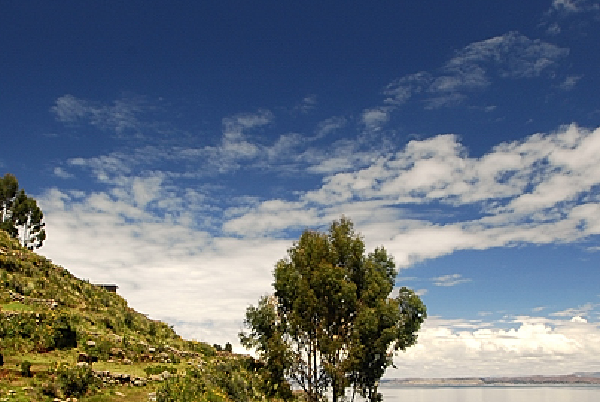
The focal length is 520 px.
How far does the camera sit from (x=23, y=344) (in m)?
16.2

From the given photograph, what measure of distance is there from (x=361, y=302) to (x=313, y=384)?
3917mm

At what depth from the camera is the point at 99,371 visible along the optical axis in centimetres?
1521

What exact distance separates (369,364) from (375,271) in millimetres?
4004

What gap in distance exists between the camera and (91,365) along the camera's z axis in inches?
597

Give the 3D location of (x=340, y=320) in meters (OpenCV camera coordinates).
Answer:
(1.56, 5.15, 21.19)

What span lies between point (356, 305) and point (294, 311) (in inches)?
104

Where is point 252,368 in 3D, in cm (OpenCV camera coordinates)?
(-276, 955, 2801)

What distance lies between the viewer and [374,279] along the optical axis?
72.8 ft

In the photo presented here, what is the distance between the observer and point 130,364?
18.4 metres

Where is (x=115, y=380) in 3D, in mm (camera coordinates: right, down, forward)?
(-5588, 5502, 14916)

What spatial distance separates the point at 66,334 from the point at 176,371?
427 cm

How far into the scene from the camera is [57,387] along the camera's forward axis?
40.7 feet

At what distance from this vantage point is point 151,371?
58.1ft

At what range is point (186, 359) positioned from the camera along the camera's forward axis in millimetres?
23134

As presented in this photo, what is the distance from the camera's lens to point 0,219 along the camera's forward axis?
52.8m
